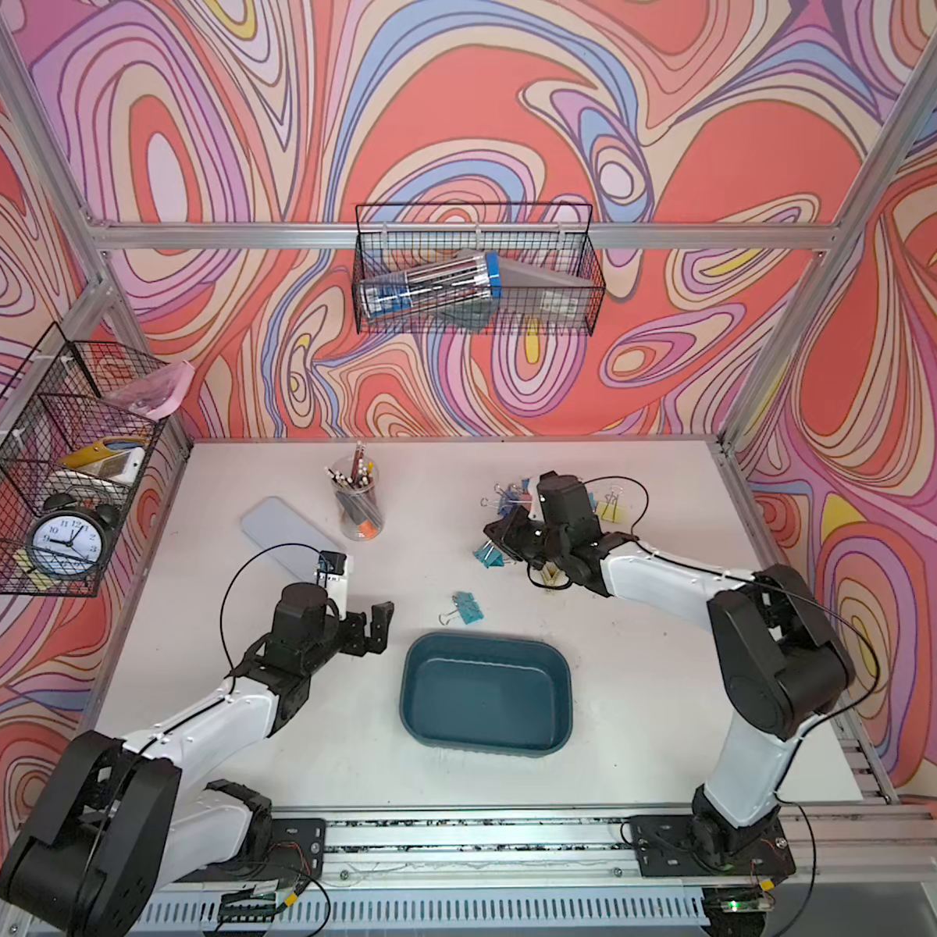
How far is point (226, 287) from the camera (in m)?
1.00
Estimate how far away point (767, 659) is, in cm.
49.5
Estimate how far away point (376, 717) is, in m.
0.86
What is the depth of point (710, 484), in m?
1.18
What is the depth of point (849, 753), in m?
0.85
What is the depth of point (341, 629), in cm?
78.3
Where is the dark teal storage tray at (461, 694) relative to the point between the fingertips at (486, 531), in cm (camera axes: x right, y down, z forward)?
-4.4, 25.0, -6.1
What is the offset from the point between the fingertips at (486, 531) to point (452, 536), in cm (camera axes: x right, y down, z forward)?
-5.1, 1.7, 12.2
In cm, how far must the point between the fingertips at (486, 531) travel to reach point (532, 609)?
16.1
